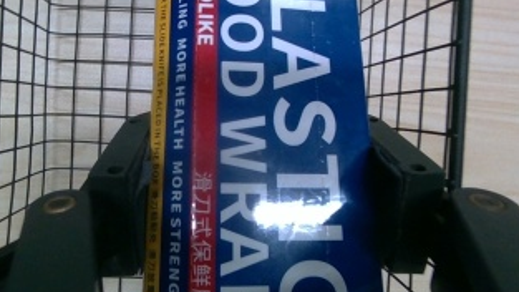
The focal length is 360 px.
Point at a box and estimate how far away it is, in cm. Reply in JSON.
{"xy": [261, 216], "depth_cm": 7.4}
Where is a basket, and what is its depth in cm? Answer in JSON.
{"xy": [40, 57], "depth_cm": 16.1}
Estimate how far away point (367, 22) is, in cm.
18.1
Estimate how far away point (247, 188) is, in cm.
7.5
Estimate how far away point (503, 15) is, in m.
0.186
